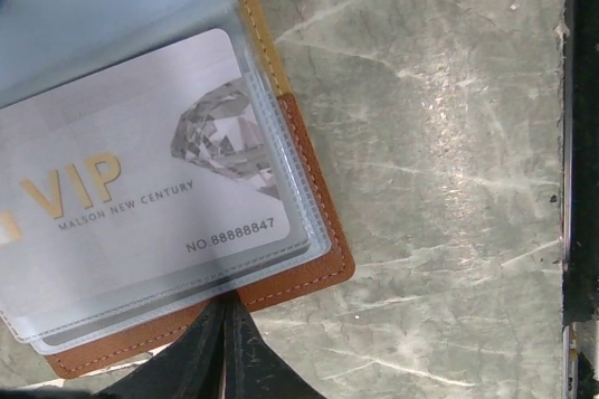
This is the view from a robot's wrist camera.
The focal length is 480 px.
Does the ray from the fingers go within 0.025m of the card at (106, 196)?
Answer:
No
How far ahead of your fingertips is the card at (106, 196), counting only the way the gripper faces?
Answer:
Around 11mm to go.
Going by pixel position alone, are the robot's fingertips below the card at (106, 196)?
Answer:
Yes.
